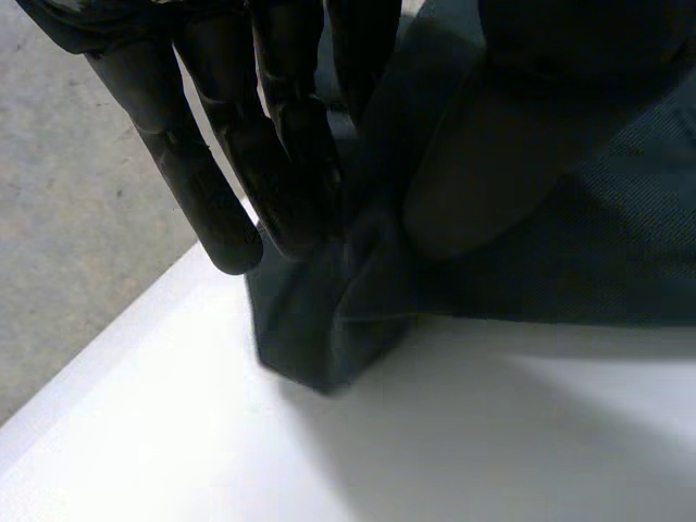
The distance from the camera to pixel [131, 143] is 486 mm.
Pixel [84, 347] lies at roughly 495 mm from the camera.
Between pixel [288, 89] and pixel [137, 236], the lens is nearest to pixel [288, 89].
